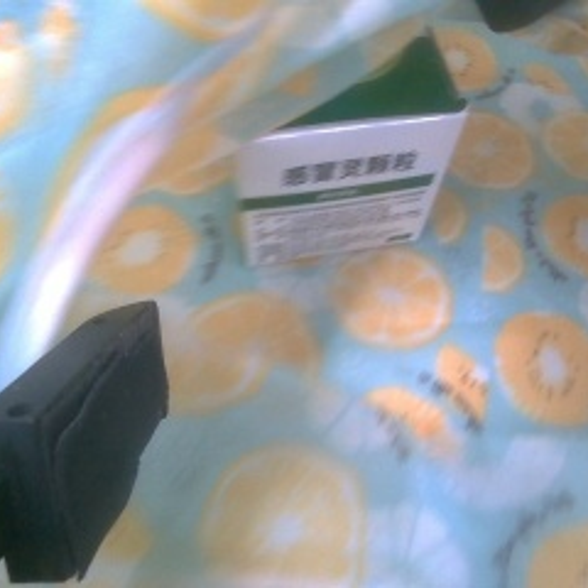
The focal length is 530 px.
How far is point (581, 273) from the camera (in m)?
0.23
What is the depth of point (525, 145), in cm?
26.4
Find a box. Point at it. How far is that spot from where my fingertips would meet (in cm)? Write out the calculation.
Where the fingertips would meet: at (374, 329), depth ≈ 11.4 cm
Box: at (341, 177), depth ≈ 18.3 cm
Ahead = object depth - fingertip depth = 18.3 - 11.4 = 6.9 cm
Right of the fingertips ≈ -0.5 cm
Down from the fingertips ≈ -4.8 cm
Distance = √(ahead² + right² + down²) = √(6.9² + (-0.5)² + (-4.8)²) = 8.4 cm
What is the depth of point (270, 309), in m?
0.21
